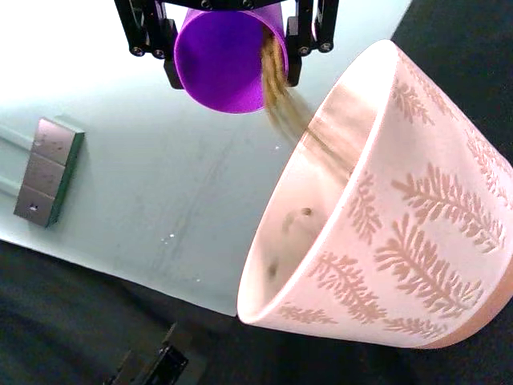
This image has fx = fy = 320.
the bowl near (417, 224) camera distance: 9.0 cm.
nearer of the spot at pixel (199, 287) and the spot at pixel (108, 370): The spot at pixel (108, 370).
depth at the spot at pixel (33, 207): 76.4 cm.
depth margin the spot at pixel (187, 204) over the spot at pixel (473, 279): 68.4 cm.
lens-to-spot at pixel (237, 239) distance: 80.8 cm.
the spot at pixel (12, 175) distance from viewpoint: 77.8 cm.
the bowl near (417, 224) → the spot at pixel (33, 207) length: 89.7 cm.
